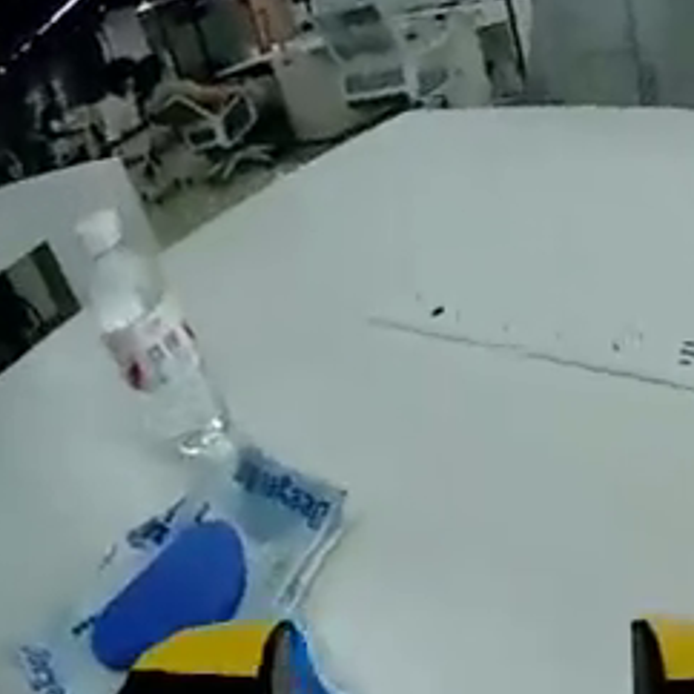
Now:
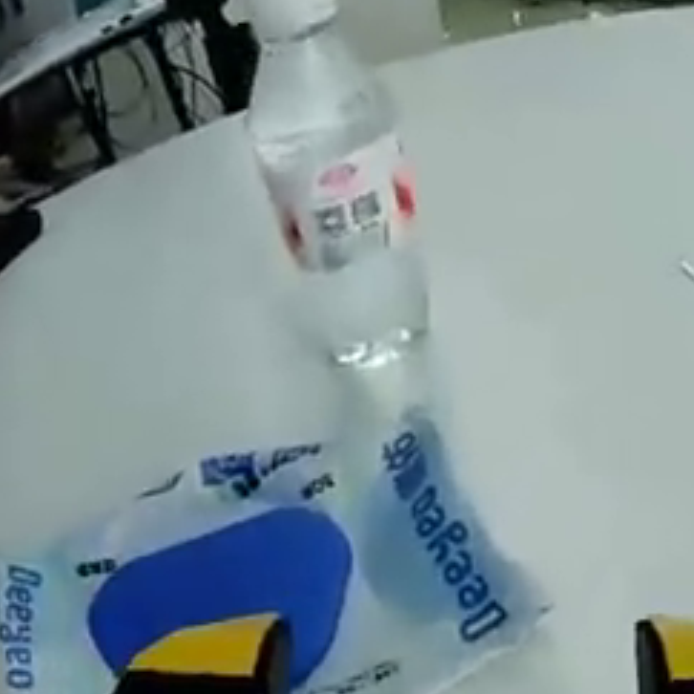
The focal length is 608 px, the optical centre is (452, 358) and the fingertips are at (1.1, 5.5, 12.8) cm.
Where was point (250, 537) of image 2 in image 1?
[175, 554]
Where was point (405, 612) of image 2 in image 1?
[278, 536]
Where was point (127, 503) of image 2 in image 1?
[88, 578]
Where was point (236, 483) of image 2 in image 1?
[153, 536]
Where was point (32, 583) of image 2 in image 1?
[44, 655]
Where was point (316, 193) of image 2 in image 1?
[144, 339]
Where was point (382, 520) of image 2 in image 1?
[248, 503]
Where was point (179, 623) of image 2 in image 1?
[168, 628]
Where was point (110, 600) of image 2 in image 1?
[102, 632]
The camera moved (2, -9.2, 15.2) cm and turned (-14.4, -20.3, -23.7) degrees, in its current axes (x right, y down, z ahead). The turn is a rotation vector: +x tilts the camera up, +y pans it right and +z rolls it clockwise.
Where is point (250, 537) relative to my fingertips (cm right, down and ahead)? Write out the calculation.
In image 1: (175, 554)
Lens distortion: large, but it has little effect on this depth
With the camera's turn undone = (175, 554) rotated by (14.4, 20.3, 23.7) degrees = (389, 317)
Shift in y = 317 − 537 = -220 px
Pixels from centre = 317 − 358 = -41 px
Depth = (focal length × move down − pixels from centre × move ahead) / shift = (608 × (-9.2) − (-41) × 15.2) / (-220) = (-5593.6 − (-623.2)) / (-220) = -4970.4 / (-220) = 22.6 cm
Right of the camera ≈ -8.1 cm
Down from the camera ≈ 7.2 cm
From the fingertips = (right, down, depth) − fingertips = (-8.1, 7.2, 22.6) − (1.1, 5.5, 12.8) = (-9.2, 1.7, 9.8) cm
If I closed now, would that point be between the fingertips? no
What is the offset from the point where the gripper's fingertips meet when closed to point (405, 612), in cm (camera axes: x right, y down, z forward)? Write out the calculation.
In image 1: (278, 536)
Lens distortion: large, but it has little effect on this depth
With the camera's turn undone = (278, 536) rotated by (14.4, 20.3, 23.7) degrees = (473, 341)
Shift in y = 341 − 612 = -271 px
Pixels from centre = 341 − 358 = -17 px
Depth = (focal length × move down − pixels from centre × move ahead) / shift = (608 × (-9.2) − (-17) × 15.2) / (-271) = (-5593.6 − (-258.4)) / (-271) = -5335.2 / (-271) = 19.7 cm
Right of the camera ≈ -1.6 cm
Down from the camera ≈ 8.8 cm
From the fingertips = (right, down, depth) − fingertips = (-1.6, 8.8, 19.7) − (1.1, 5.5, 12.8) = (-2.7, 3.3, 6.9) cm
If I closed now, would that point be between the fingertips? no
